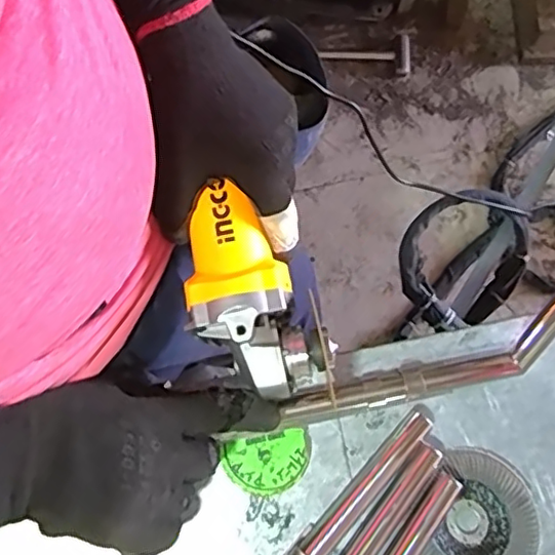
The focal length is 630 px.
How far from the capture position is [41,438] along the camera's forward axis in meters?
0.39

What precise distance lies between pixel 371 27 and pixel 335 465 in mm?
1305

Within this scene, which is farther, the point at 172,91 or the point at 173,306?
the point at 173,306

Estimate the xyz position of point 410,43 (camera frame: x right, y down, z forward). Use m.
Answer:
(0.331, -0.586, 1.521)

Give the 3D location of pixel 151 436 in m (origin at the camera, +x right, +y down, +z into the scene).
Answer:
(-0.079, 0.098, 0.401)

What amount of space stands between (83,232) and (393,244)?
115.4 cm

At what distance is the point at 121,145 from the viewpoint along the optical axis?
1.101 ft

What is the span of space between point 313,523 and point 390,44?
1306 mm

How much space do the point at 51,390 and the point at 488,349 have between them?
32.5cm

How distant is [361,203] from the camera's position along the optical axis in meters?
1.45

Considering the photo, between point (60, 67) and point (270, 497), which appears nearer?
point (60, 67)

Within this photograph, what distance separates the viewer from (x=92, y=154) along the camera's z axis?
0.31 meters

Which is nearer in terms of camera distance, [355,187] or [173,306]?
[173,306]

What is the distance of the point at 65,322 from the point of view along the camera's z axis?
0.36 m

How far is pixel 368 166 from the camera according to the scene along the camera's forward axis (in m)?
1.46

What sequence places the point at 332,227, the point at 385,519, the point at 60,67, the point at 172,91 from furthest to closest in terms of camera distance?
the point at 332,227 → the point at 385,519 → the point at 172,91 → the point at 60,67

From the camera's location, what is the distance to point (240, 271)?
0.42 meters

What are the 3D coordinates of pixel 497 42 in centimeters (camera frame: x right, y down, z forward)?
(55.4, -59.8, 154.7)

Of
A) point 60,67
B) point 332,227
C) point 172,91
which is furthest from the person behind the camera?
point 332,227

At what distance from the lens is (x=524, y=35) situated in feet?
4.87

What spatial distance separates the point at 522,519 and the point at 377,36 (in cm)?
131.3

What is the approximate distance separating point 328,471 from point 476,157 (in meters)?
1.17

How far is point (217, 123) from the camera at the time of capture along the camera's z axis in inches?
15.84
